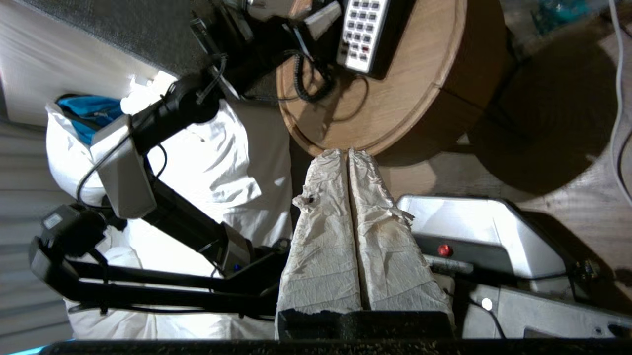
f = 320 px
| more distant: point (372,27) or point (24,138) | point (24,138) |
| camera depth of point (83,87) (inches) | 48.6 |
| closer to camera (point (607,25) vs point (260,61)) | point (260,61) |
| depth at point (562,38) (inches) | 33.6 |
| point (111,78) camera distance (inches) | 47.3 |
